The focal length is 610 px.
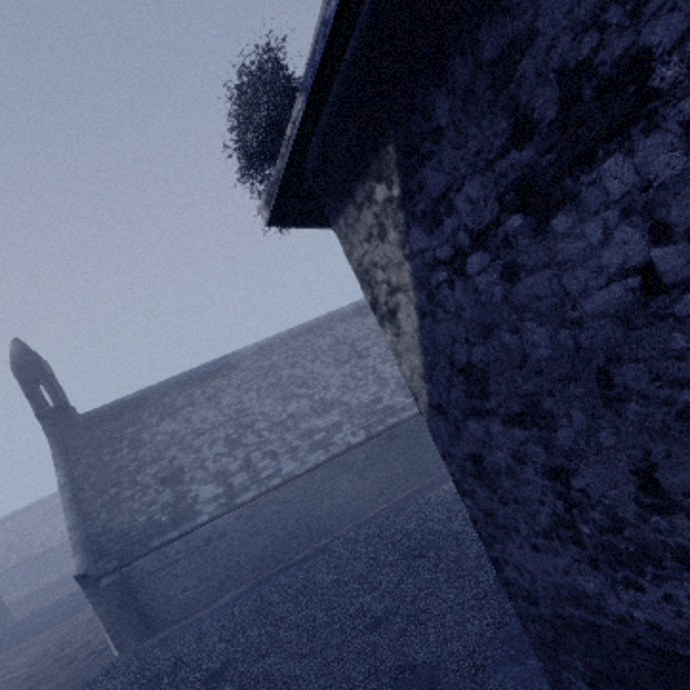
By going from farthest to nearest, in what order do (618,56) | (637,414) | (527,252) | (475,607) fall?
(475,607) → (527,252) → (637,414) → (618,56)

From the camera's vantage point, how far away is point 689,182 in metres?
2.50

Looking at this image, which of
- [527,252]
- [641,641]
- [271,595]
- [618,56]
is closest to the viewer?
[618,56]

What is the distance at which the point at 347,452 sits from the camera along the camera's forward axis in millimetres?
25545

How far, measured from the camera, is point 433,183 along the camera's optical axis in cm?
442

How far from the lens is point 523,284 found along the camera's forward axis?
3.87 meters

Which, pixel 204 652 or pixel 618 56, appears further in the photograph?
pixel 204 652

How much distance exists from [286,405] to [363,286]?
72.1 feet

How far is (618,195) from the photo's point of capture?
9.46 feet

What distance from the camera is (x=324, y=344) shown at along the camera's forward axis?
1234 inches

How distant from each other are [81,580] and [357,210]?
69.1 ft

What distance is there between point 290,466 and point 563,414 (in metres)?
21.9

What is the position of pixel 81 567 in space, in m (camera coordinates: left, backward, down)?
(9.23, -22.68, 8.03)

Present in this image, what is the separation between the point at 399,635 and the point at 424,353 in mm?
7925

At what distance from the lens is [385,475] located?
84.3ft

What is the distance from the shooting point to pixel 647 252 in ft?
9.30

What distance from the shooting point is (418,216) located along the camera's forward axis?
15.8 feet

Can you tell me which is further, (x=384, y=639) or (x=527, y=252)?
(x=384, y=639)

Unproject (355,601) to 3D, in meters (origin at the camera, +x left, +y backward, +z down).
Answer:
(-0.29, -14.77, 6.45)

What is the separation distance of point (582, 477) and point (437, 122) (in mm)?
2584

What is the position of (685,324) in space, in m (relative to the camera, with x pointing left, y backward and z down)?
(-1.65, -2.76, -0.10)

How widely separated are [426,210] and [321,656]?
413 inches

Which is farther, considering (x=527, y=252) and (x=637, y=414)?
(x=527, y=252)
